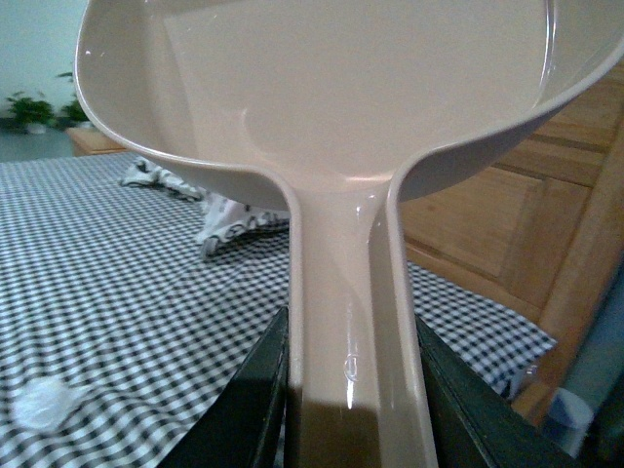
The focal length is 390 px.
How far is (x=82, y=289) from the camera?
60.9cm

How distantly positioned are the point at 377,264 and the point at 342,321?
1.6 cm

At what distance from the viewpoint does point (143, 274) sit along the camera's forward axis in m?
0.675

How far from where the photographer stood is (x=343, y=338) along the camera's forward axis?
9.1cm

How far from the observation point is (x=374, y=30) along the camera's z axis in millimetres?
185

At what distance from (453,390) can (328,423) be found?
1.06 inches

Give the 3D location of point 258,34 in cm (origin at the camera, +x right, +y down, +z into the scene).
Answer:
(-2.7, -10.6, 20.0)

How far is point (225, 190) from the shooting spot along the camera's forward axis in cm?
11.8

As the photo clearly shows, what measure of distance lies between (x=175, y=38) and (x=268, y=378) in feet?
0.667

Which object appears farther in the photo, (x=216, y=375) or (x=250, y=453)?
(x=216, y=375)

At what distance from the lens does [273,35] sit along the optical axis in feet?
0.648

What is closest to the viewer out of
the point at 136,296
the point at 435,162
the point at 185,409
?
the point at 435,162

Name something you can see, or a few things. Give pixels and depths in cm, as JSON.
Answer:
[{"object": "dustpan", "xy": [341, 107], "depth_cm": 17.9}, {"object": "bed", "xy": [147, 292], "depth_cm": 61.9}]

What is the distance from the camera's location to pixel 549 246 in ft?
2.110

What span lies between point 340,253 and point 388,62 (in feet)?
0.384

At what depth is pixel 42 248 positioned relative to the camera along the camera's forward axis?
0.726 metres

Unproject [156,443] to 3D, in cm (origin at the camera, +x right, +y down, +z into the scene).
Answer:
(-14.4, 18.9, 35.9)

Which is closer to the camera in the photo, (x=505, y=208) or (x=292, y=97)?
(x=292, y=97)
